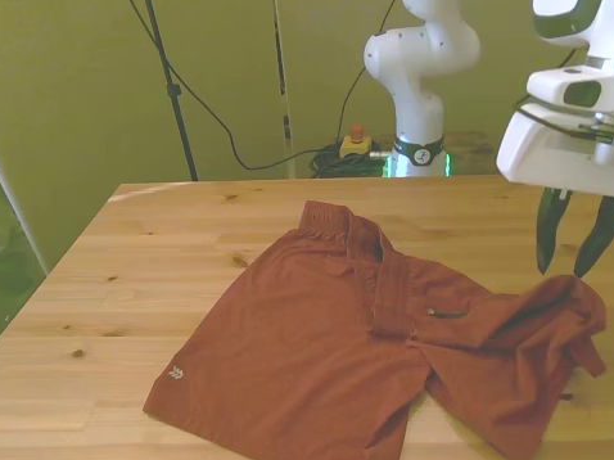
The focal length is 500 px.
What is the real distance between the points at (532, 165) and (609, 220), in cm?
11.1
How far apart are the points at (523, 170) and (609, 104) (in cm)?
9.1
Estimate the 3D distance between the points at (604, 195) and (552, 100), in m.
0.138
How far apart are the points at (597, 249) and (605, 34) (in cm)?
21.6
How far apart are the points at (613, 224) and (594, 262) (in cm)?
4.6
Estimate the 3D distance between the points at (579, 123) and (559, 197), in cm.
7.8
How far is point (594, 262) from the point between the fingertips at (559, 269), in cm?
3.5
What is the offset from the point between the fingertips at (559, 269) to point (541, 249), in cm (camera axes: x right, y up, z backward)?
-2.6, 2.2, 1.5
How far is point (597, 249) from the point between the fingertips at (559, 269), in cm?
4.4
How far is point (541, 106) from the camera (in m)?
0.460
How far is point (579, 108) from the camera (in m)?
0.448
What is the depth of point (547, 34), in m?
0.517
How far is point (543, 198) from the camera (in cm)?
52.3
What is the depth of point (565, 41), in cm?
51.5
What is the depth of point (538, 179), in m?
0.488
